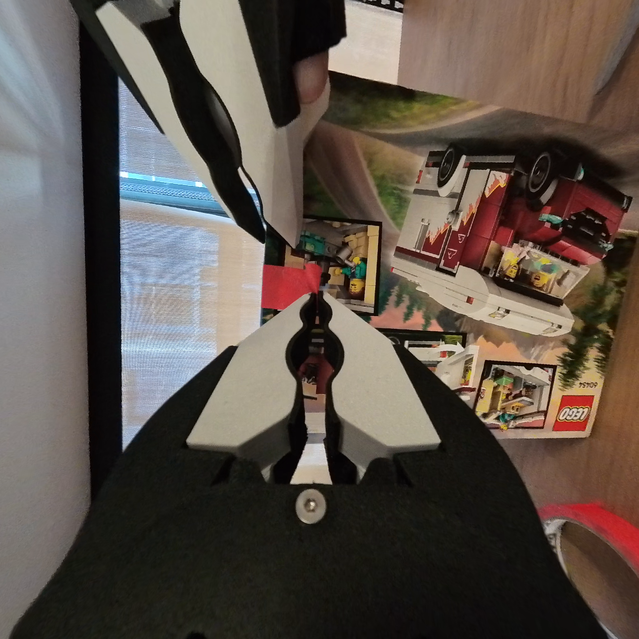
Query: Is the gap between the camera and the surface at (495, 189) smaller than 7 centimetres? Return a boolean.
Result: false
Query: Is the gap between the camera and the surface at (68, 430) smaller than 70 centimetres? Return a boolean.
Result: true
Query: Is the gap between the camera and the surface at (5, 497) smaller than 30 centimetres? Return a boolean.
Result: false
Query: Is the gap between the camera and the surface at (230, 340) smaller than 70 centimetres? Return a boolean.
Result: true
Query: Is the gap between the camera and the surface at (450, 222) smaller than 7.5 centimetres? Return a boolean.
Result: false
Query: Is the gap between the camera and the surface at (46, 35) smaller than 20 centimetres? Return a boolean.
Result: false
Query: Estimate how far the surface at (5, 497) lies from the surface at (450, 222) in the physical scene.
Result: A straight line from the surface at (450, 222) to the surface at (5, 497) would be 62.1 centimetres long.
